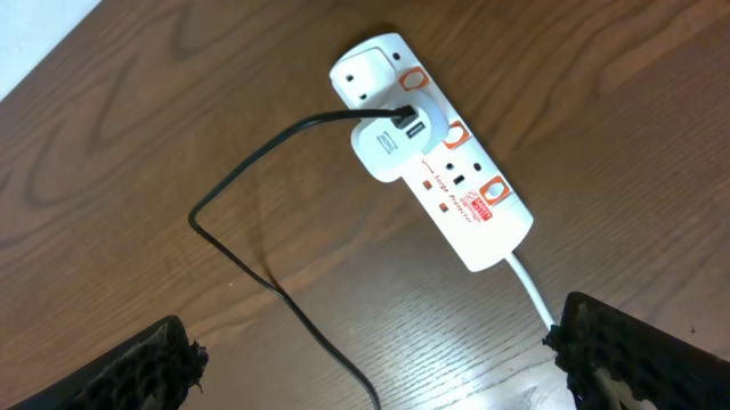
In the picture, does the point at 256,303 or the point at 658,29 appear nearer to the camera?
the point at 658,29

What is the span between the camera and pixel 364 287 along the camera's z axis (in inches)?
13.57

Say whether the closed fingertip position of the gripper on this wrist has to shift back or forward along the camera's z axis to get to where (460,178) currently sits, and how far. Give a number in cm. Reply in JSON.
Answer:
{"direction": "forward", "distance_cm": 19.9}

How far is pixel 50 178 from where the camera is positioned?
0.399m

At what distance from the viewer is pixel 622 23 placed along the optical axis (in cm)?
29.0

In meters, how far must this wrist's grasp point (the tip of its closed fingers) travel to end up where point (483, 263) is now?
0.229

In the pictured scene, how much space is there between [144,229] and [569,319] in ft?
1.324

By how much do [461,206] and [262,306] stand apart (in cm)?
21.5

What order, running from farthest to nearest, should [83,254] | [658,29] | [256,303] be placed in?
1. [83,254]
2. [256,303]
3. [658,29]

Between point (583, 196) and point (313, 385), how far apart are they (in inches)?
11.91

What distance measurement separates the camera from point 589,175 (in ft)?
0.995

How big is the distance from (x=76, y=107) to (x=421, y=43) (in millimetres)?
359

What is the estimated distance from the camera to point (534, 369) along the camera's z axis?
32.4 centimetres

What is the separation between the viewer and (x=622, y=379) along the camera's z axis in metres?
0.070

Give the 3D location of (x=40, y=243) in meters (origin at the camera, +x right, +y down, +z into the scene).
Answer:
(-0.358, 0.044, 0.409)

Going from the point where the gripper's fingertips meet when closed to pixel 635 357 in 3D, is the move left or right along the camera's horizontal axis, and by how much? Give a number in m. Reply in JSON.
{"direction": "right", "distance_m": 0.050}

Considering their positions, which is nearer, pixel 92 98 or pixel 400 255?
pixel 400 255

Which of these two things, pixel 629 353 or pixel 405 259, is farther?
pixel 405 259

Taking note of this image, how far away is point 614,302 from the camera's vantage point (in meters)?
0.307

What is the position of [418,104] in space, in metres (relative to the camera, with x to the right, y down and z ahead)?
(0.041, -0.072, 0.267)

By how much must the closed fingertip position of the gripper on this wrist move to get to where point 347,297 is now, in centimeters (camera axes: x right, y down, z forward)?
(-1.3, 5.4, 25.4)

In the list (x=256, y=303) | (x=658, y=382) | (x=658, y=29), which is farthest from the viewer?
(x=256, y=303)

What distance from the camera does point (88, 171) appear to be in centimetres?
38.9

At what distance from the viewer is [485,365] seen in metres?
0.331

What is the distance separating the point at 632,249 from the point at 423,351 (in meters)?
0.196

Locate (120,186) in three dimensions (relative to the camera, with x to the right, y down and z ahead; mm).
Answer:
(-252, -18, 383)

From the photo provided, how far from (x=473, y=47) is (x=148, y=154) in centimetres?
32.8
